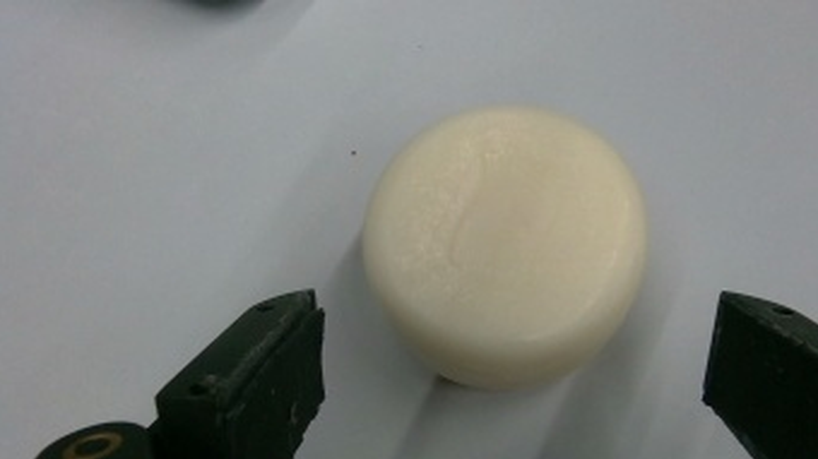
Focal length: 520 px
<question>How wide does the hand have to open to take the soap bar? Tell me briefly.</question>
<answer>Approximately 62 millimetres.</answer>
